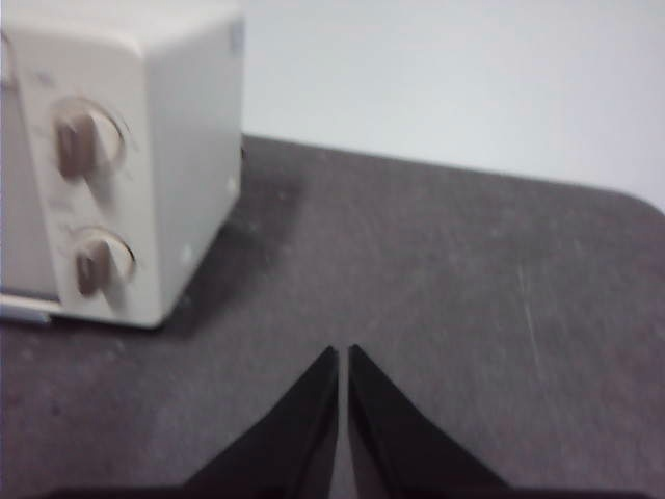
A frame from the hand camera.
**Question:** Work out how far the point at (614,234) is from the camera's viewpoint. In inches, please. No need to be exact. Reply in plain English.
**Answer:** It's 24 inches away.

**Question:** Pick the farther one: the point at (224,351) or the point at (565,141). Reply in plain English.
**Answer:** That's the point at (565,141).

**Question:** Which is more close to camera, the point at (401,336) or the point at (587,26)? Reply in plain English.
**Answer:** The point at (401,336).

